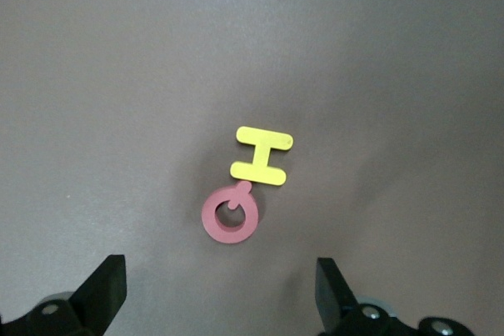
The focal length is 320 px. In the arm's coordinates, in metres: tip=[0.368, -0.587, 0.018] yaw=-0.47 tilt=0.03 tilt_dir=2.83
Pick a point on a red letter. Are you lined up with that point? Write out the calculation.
Red letter: pixel (230, 214)
Where the gripper would land: (226, 250)
Gap right in the image ≈ 0.003 m
Gap up in the image ≈ 0.022 m
Image right, in the arm's axes = (cos(yaw), sin(yaw)) = (cos(-0.47), sin(-0.47)) = (0.892, -0.453)
Image up, in the arm's axes = (-sin(yaw), cos(yaw)) = (0.453, 0.892)
Move = gap right × image right + gap up × image up = 0.003 × (0.892, -0.453) + 0.022 × (0.453, 0.892) = (0.013, 0.018) m
Goal = tip + move = (0.368, -0.587) + (0.013, 0.018) = (0.381, -0.569) m
Length of the move = √(0.013² + 0.018²) = 0.022 m
Lined up (within 0.02 m)? 0.022 ≥ 0.02, so no
